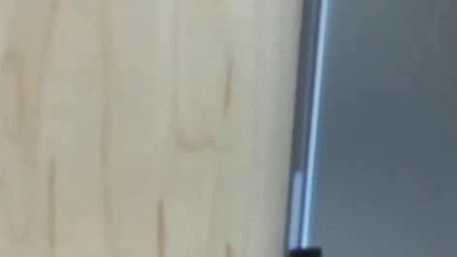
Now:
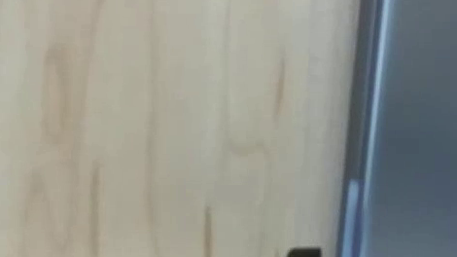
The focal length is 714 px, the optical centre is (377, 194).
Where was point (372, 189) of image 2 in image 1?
[315, 178]
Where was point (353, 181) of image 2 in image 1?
[298, 173]
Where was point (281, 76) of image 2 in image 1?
[229, 77]
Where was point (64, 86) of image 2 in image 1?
[21, 86]
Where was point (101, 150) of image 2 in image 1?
[57, 146]
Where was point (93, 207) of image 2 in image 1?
[50, 200]
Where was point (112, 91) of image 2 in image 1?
[67, 91]
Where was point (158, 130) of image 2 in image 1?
[112, 128]
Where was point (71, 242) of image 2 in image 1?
[29, 233]
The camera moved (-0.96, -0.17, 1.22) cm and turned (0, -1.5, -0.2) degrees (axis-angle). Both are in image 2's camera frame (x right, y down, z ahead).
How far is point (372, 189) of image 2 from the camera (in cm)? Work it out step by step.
In image 1: (315, 178)
Lens distortion: small
With the camera's turn undone = (315, 178) rotated by (0, 1.5, 0.2) degrees = (334, 178)
Shift in x = 334 - 372 = -38 px
Pixels from centre = 334 - 377 = -43 px
Depth = (focal length × move right - pixels from centre × move ahead) / shift = (714 × (-0.96) - (-43) × 1.22) / (-38) = (-685.44 - (-52.46)) / (-38) = -632.98 / (-38) = 16.7 cm
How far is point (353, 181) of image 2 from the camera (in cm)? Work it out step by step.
In image 1: (298, 173)
Lens distortion: small
With the camera's turn undone = (298, 173) rotated by (0, 1.5, 0.2) degrees = (317, 173)
Shift in x = 317 - 353 = -36 px
Pixels from centre = 317 - 377 = -60 px
Depth = (focal length × move right - pixels from centre × move ahead) / shift = (714 × (-0.96) - (-60) × 1.22) / (-36) = (-685.44 - (-73.2)) / (-36) = -612.24 / (-36) = 17.0 cm
